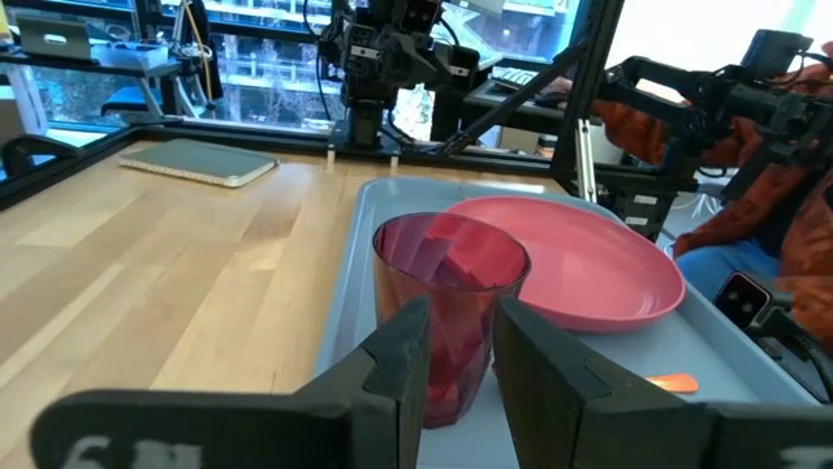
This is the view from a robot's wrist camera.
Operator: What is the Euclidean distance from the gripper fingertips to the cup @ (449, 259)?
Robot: 18.0cm.
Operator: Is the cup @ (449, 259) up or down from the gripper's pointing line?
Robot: Down.
